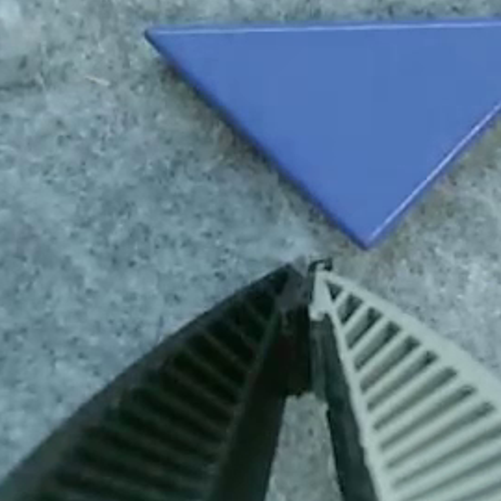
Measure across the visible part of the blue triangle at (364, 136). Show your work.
Actual size ≈ 3.1 cm
Opposite edges: (362, 22), (367, 247)
Apparent size = √((367 − 362)² + (247 − 22)²) = 225 px
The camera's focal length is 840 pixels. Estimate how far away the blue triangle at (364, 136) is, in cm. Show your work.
Depth = focal length × actual size ÷ apparent size = 840 × 3.1 ÷ 225 = 11.6 cm
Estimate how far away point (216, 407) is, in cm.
9.7
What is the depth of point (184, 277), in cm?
12.7
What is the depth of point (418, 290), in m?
0.126
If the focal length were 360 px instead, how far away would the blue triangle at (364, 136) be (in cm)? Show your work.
Depth = focal length × actual size ÷ apparent size = 360 × 3.1 ÷ 225 = 5.0 cm
